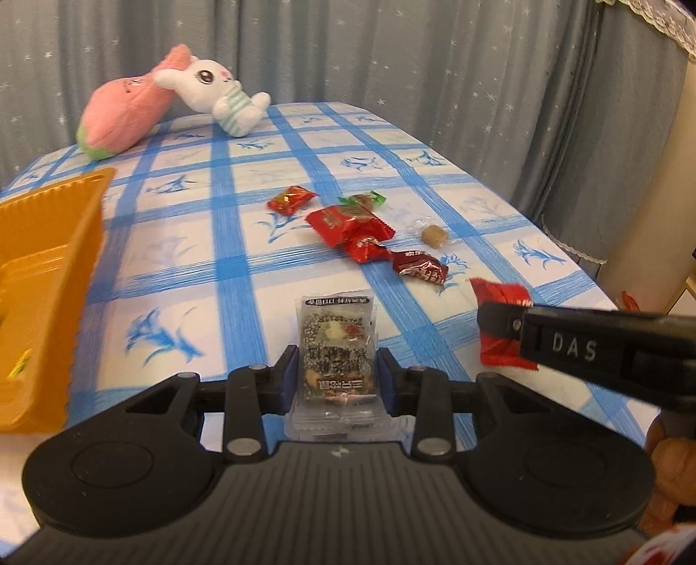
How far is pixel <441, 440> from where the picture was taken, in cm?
6.1 cm
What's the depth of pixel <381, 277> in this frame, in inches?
10.3 in
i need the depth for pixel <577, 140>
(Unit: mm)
896 mm
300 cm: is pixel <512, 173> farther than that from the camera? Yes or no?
No
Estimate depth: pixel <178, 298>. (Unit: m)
0.225 m
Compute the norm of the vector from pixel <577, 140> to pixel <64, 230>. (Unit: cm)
142.5 cm
